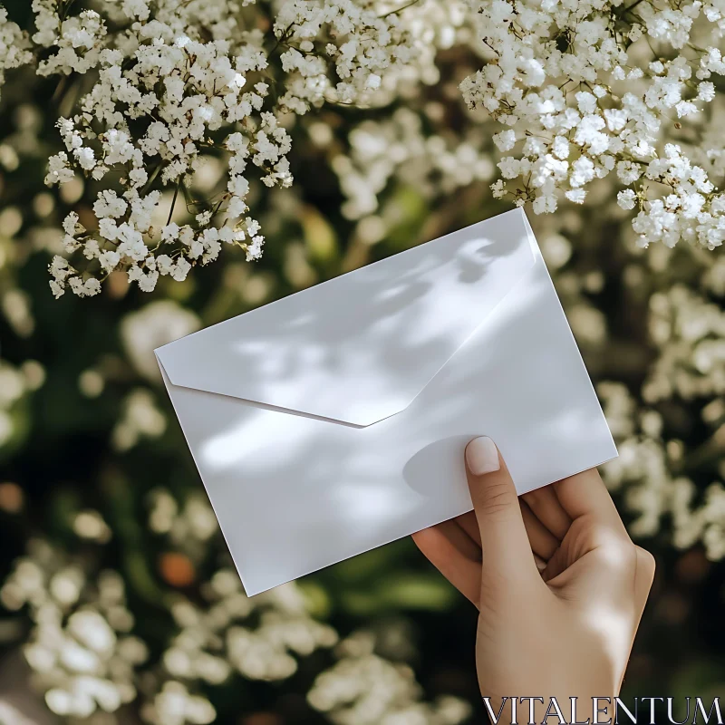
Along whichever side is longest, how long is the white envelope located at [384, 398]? I'd put the white envelope located at [384, 398] at 0.168 meters.
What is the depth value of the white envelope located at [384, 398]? 0.409 meters, roughly.
